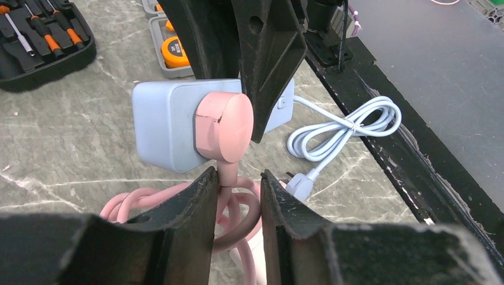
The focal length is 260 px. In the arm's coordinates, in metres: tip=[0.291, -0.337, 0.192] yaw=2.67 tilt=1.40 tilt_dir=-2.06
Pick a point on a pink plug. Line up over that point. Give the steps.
Pink plug: pixel (224, 112)
Where the gripper would land: (240, 174)
Gap right in the image: about -0.010 m
Gap up in the image: about 0.014 m
Image right, in the arm's axes = (cos(yaw), sin(yaw)) = (cos(2.67), sin(2.67)) = (-0.891, 0.454)
Image up, in the arm's axes = (-sin(yaw), cos(yaw)) = (-0.454, -0.891)
Move = gap right * image right + gap up * image up = -0.010 * (-0.891, 0.454) + 0.014 * (-0.454, -0.891) = (0.003, -0.017) m
Goal = tip + move = (0.291, -0.337) + (0.003, -0.017) = (0.294, -0.354) m
Length of the move = sqrt(0.003^2 + (-0.017)^2) = 0.017 m
Already lined up (within 0.02 m)? 0.017 < 0.02, so yes
